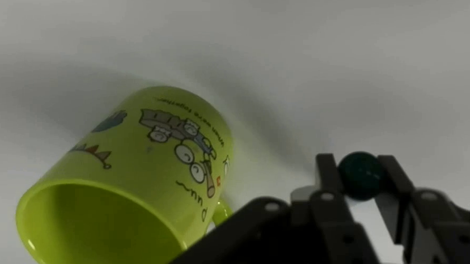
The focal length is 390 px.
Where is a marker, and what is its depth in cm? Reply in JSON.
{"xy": [360, 176], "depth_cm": 15.7}
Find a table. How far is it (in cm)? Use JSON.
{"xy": [450, 48], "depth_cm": 20.8}
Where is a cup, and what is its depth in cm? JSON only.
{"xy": [132, 167], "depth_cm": 17.8}
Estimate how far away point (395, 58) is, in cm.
21.4
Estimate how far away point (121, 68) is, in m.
0.236
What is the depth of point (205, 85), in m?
0.236
